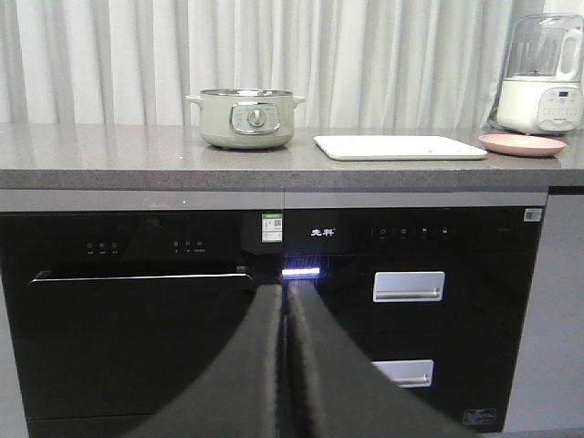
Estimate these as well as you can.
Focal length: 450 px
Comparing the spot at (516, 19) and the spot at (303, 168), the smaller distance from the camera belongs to the spot at (303, 168).
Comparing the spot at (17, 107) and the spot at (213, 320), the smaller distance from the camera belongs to the spot at (213, 320).
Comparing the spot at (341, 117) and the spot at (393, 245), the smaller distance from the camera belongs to the spot at (393, 245).
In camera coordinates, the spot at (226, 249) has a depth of 96.8cm.
